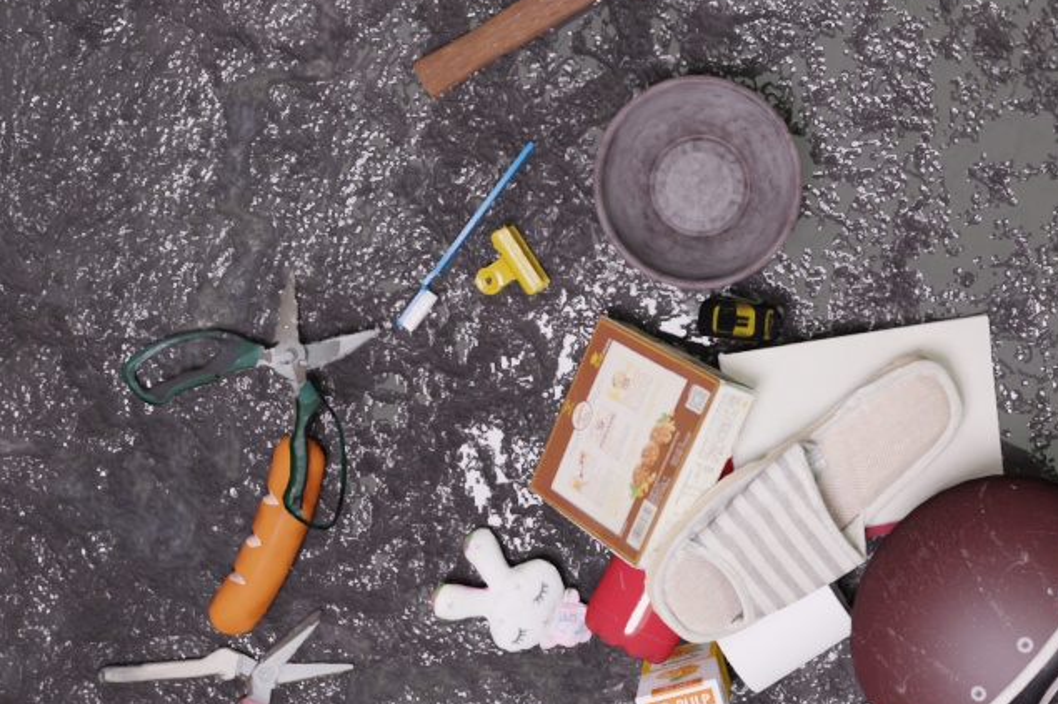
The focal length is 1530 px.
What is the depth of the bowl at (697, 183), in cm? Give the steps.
Edges: (697, 75), (697, 291)
True size parallel to the image plane: about 15.4 cm
Size in the image = 291 - 75 = 216 px
Distance = focal length * true size / size in the image = 1530 * 15.4 / 216 = 109.1 cm
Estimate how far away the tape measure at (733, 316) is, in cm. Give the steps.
Edges: (697, 314), (780, 328)
True size parallel to the image plane: about 6.1 cm
Size in the image = sqrt((780 - 697)^2 + (328 - 314)^2) = 84 px
Distance = focal length * true size / size in the image = 1530 * 6.1 / 84 = 111.1 cm
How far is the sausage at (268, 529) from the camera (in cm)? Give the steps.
Edges: (311, 437), (228, 636)
True size parallel to the image plane: about 16.3 cm
Size in the image = sqrt((311 - 228)^2 + (636 - 437)^2) = 216 px
Distance = focal length * true size / size in the image = 1530 * 16.3 / 216 = 115.5 cm
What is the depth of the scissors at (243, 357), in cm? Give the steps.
Edges: (126, 358), (337, 520)
True size parallel to the image plane: about 19.6 cm
Size in the image = sqrt((337 - 126)^2 + (520 - 358)^2) = 266 px
Distance = focal length * true size / size in the image = 1530 * 19.6 / 266 = 112.7 cm
